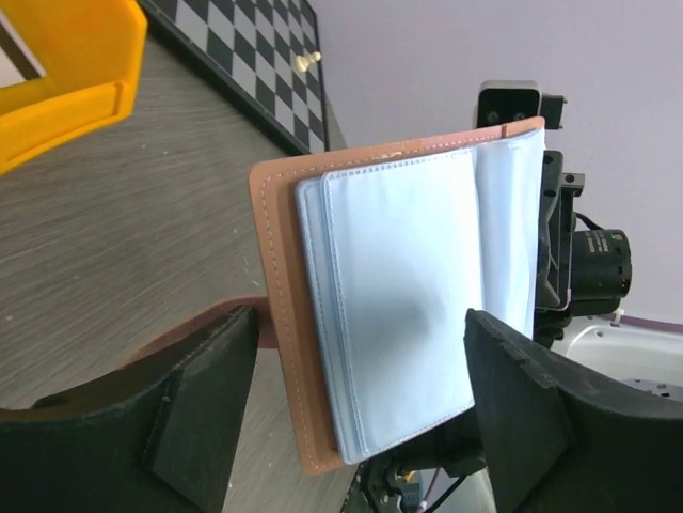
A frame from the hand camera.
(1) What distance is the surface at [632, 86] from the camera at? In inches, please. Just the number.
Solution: 24.6
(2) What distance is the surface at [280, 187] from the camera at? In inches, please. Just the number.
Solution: 4.8
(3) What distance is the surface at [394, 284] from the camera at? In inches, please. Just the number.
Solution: 5.5
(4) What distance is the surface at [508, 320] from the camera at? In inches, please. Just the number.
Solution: 6.6
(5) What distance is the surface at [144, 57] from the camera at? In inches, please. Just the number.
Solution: 15.2
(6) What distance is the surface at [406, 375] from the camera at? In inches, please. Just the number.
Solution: 5.8
